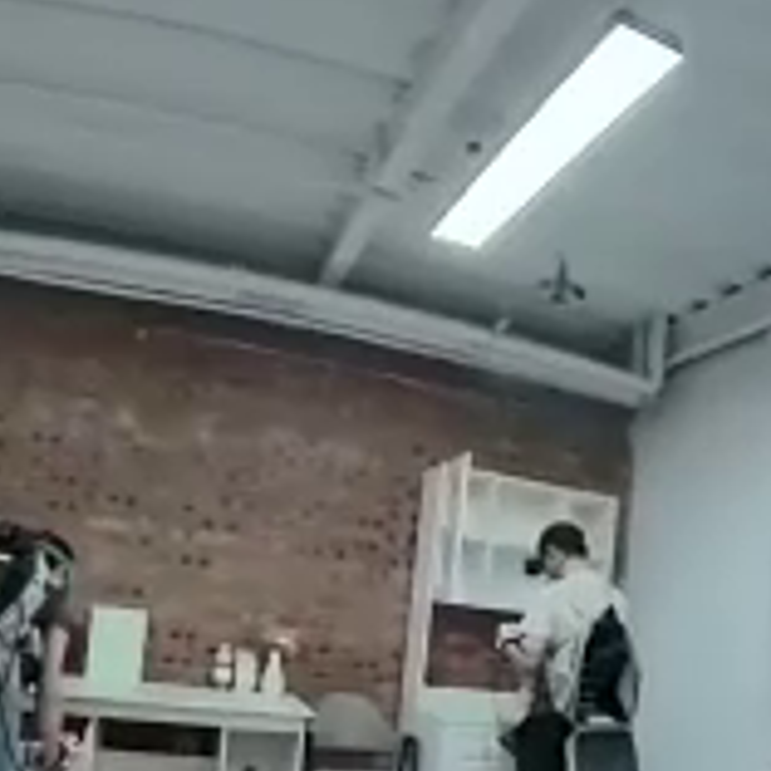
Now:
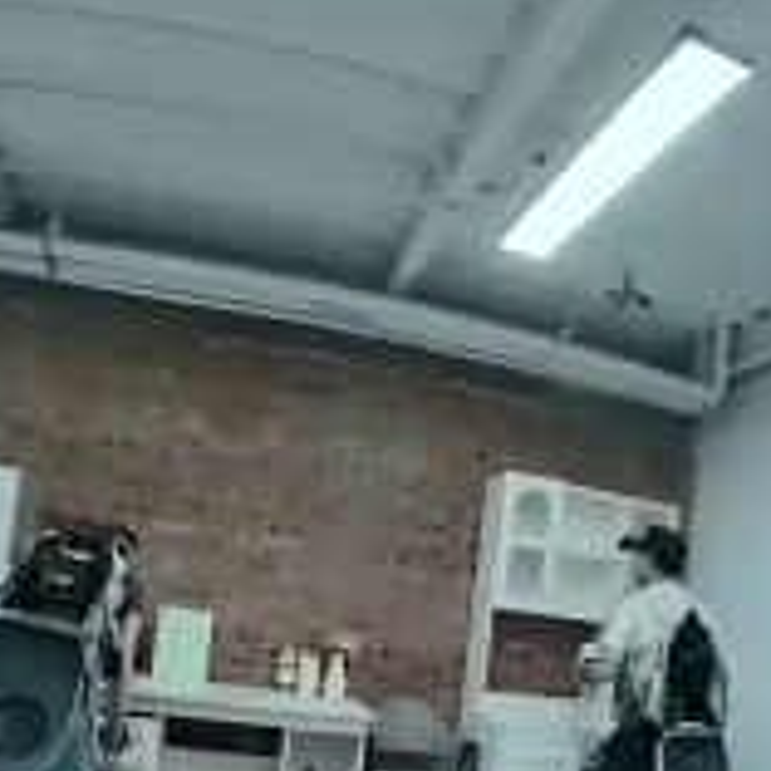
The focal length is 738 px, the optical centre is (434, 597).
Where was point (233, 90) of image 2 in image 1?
[161, 77]
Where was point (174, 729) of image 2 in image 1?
[109, 731]
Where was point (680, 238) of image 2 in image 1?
[614, 227]
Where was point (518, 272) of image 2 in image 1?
[451, 262]
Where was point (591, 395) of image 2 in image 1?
[526, 386]
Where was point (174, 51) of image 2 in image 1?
[101, 36]
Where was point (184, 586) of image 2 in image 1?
[116, 584]
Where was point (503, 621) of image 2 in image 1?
[442, 614]
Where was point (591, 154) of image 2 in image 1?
[523, 142]
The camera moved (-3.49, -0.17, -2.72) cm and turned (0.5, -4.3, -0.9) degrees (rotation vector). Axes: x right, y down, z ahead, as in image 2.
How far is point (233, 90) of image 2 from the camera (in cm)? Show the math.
Match in image 1: (161, 77)
Lens distortion: too large to triangulate
Depth ≈ 218.7 cm
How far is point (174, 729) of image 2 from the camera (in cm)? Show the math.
Match in image 1: (109, 731)
Lens distortion: too large to triangulate
Depth ≈ 307.5 cm
